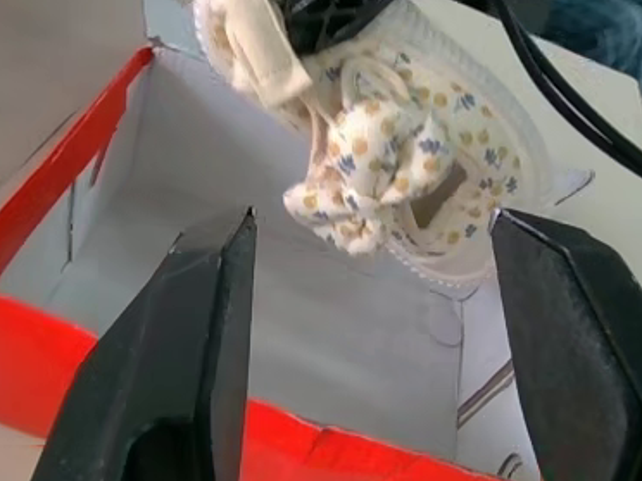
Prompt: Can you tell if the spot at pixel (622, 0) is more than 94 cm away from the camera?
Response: yes

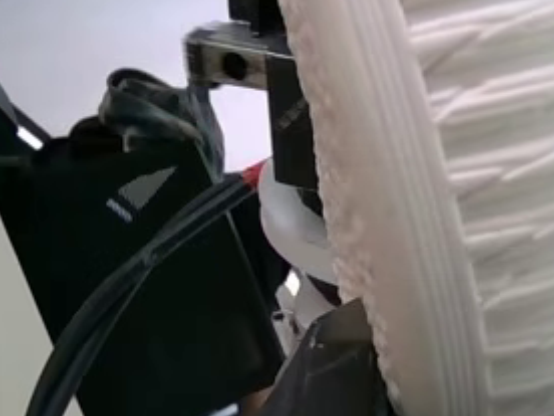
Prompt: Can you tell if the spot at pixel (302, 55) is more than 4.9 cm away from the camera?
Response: yes

